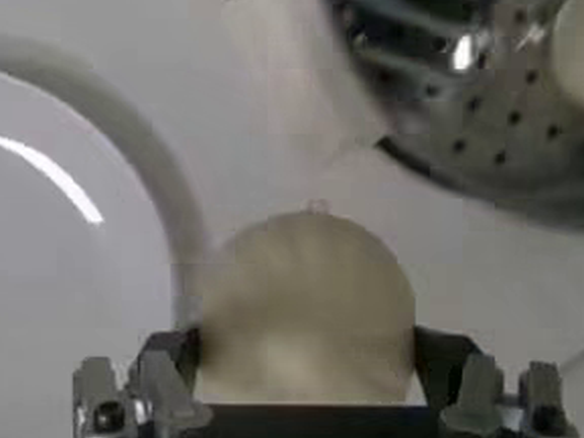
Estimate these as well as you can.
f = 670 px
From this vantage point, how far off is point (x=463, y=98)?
34 cm
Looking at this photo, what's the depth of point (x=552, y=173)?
36 cm
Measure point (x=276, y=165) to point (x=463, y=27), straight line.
19 cm
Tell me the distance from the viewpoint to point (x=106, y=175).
45 cm
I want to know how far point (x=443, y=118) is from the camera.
35 cm
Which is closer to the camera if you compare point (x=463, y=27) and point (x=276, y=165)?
Point (x=463, y=27)
